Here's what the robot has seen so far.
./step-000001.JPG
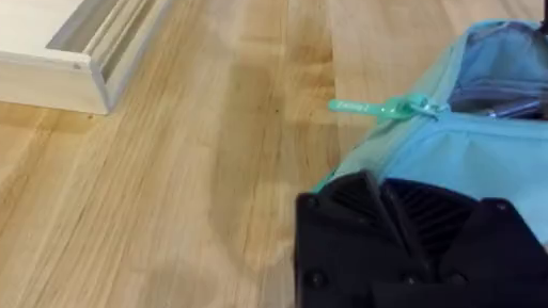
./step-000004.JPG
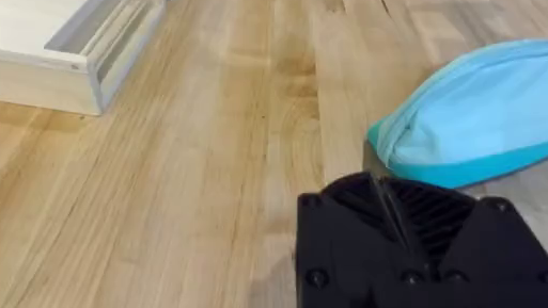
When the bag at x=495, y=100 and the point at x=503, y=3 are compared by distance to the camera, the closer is the bag at x=495, y=100.
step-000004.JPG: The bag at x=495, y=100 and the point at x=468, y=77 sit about 1.4 inches from each other.
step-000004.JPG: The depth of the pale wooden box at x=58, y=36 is 11.7 inches.
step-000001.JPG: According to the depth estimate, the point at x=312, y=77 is 13.9 inches from the camera.
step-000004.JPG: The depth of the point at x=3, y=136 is 11.5 inches.
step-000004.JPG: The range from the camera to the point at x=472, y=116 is 11.1 inches.
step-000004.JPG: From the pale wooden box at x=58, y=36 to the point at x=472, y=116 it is 12.4 inches.
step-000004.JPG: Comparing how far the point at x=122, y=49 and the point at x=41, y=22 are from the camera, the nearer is the point at x=41, y=22.
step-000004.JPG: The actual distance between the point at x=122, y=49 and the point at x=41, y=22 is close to 2.6 inches.
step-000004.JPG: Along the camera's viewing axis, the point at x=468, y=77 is 10.6 inches out.
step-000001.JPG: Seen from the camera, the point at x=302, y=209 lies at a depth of 5.3 inches.
